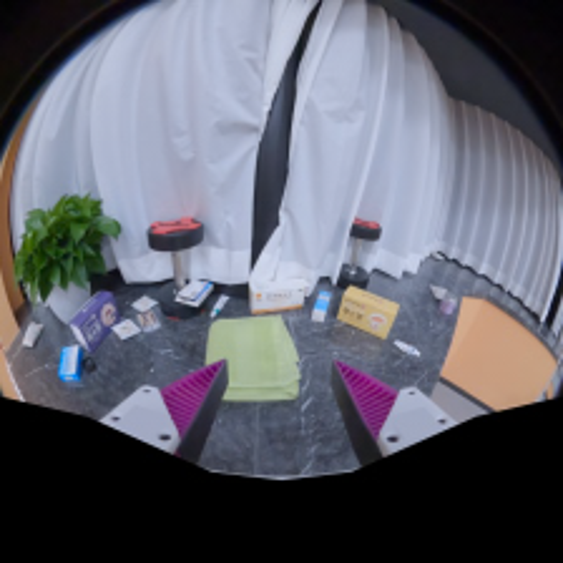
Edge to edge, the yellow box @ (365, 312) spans 0.11 m.
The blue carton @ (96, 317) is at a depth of 0.43 m.
